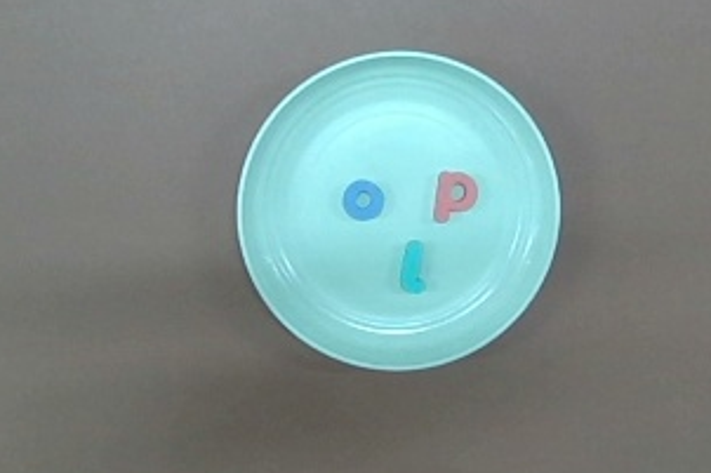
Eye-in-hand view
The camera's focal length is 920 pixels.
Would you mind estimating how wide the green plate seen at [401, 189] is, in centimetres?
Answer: Something like 19.6 centimetres.
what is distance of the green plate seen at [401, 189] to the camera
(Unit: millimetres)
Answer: That's 578 millimetres.
